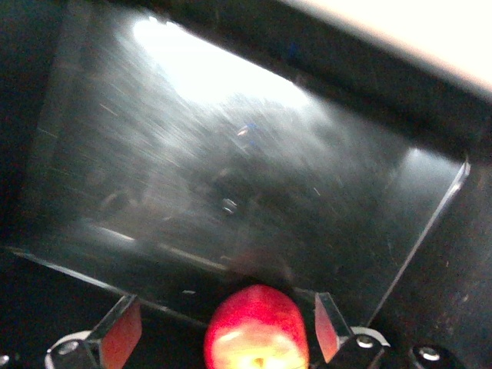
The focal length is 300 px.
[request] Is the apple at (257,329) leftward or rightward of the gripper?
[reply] Right.
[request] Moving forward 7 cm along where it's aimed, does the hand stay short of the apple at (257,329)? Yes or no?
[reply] No.
